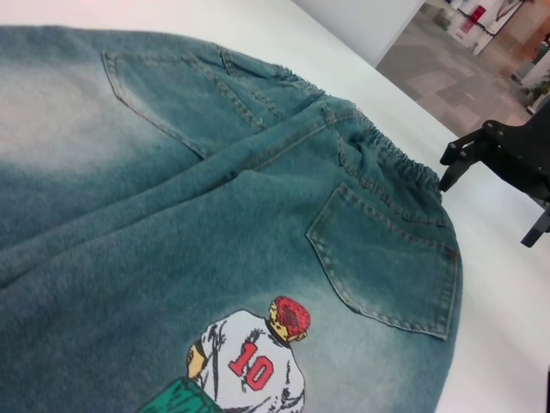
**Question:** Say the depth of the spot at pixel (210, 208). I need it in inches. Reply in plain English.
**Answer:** The distance from the camera to the spot at pixel (210, 208) is 10.7 in.

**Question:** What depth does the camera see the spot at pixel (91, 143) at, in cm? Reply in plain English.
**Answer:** The spot at pixel (91, 143) sits 31.1 cm from the camera.

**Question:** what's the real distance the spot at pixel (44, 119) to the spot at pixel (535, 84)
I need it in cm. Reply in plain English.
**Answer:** The segment joining the spot at pixel (44, 119) and the spot at pixel (535, 84) has a length of 680.4 cm.

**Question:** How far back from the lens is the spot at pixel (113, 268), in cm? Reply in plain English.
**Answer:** The range from the camera to the spot at pixel (113, 268) is 22.7 cm.

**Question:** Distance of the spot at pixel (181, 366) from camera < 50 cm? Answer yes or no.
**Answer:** Yes.

